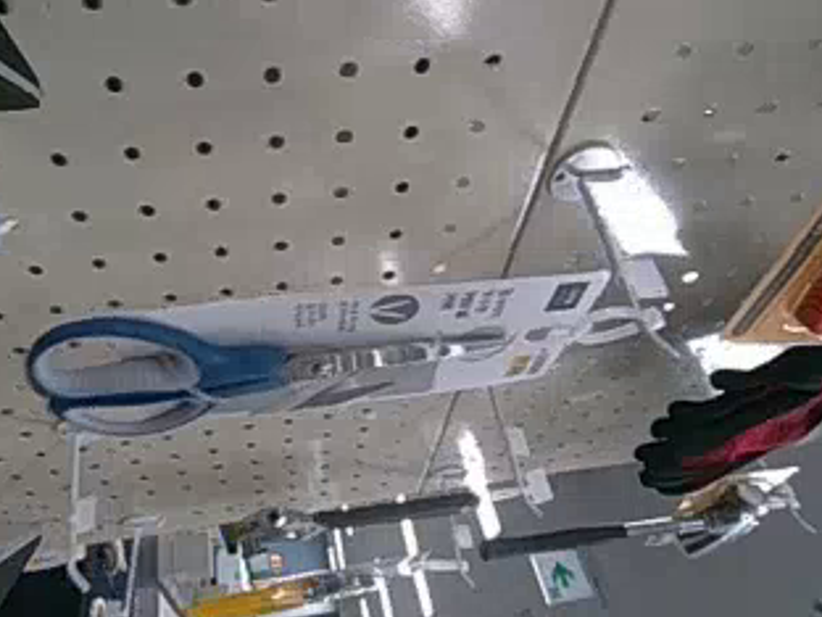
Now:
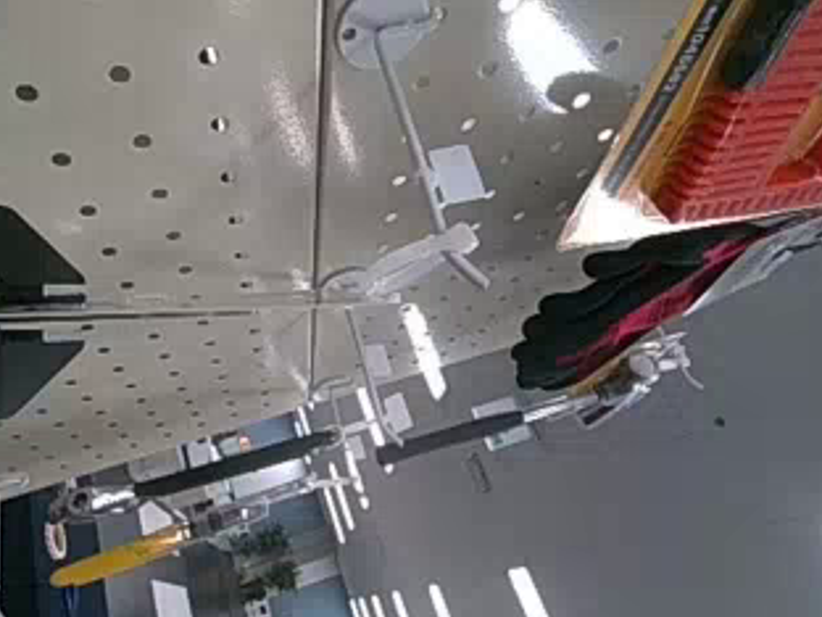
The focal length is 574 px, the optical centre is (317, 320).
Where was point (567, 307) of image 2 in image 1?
[693, 414]
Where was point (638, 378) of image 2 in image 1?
[747, 507]
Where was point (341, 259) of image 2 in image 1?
hidden
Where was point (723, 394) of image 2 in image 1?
out of view
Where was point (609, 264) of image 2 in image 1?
[736, 380]
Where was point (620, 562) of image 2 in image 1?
out of view
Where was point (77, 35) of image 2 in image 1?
[387, 161]
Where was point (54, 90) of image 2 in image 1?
[356, 194]
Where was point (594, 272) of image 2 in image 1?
[721, 385]
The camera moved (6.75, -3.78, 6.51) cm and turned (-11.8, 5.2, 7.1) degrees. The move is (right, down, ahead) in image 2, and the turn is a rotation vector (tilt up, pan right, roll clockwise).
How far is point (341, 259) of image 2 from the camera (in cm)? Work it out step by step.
Match in image 1: hidden, so can't triangulate
Depth ≈ 32.4 cm
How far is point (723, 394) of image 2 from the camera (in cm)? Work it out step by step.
Match in image 1: out of view, so can't triangulate
Depth ≈ 165.1 cm
